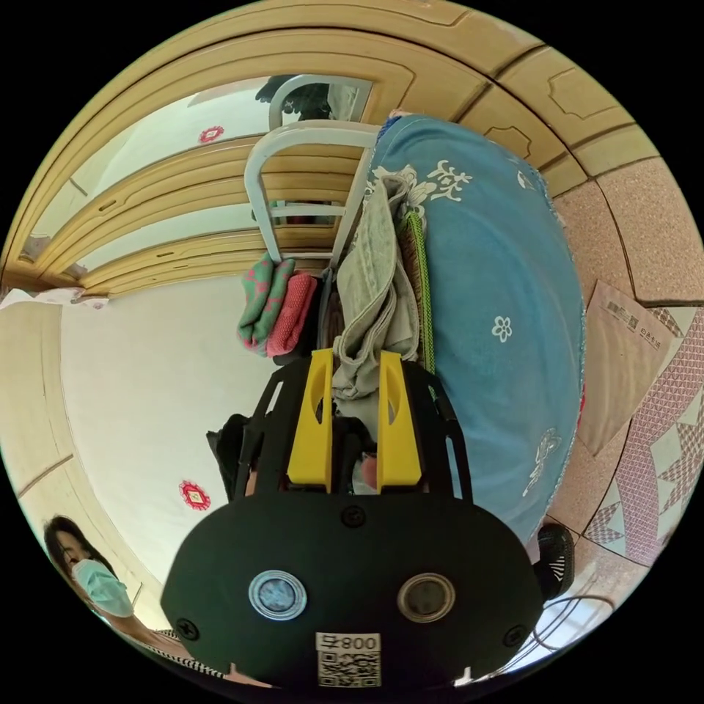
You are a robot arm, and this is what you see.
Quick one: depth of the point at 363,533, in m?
Approximately 0.041m

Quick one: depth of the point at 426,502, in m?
Approximately 0.047m

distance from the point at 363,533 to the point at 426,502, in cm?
Approximately 1.9cm

